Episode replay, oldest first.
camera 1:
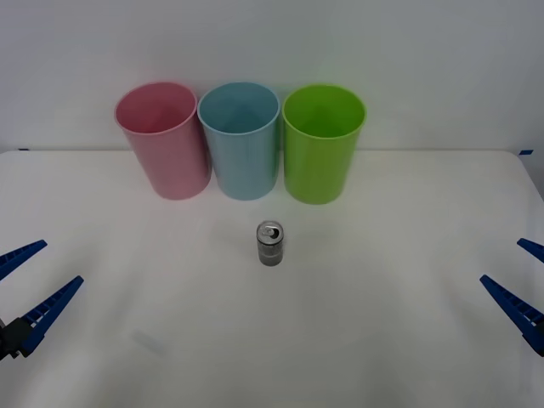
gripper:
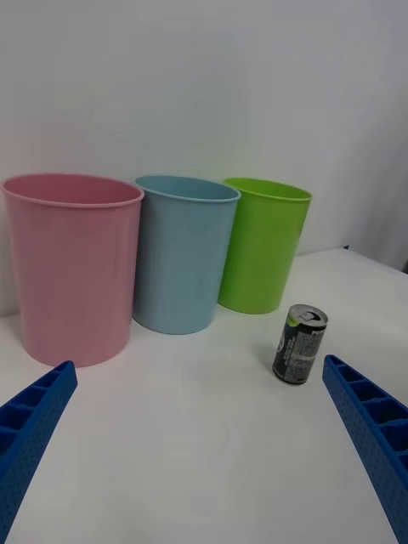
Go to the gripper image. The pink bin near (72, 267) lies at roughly 37.4cm from the camera.
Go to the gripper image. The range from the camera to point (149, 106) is 51.8cm.
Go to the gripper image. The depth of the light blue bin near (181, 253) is 46.6cm.
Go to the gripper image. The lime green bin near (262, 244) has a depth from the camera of 56.5cm.
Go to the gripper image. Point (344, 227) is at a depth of 101.9cm.
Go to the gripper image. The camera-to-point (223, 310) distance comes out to 62.1cm.
